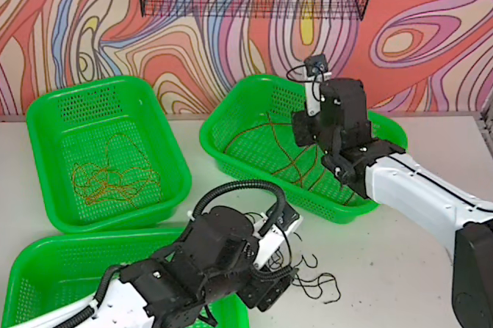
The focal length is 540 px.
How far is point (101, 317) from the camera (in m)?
0.523
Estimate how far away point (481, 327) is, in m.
0.557
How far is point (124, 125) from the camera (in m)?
1.224
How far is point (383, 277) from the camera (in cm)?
98.2
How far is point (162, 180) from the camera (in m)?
1.117
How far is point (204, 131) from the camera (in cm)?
109.7
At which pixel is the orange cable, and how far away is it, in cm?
(126, 173), 111.7 cm
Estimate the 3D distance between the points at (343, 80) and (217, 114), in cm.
39.5
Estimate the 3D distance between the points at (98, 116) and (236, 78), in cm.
32.1
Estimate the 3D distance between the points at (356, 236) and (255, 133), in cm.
32.7
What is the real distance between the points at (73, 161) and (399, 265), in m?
0.689
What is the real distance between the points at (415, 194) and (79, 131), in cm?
78.2
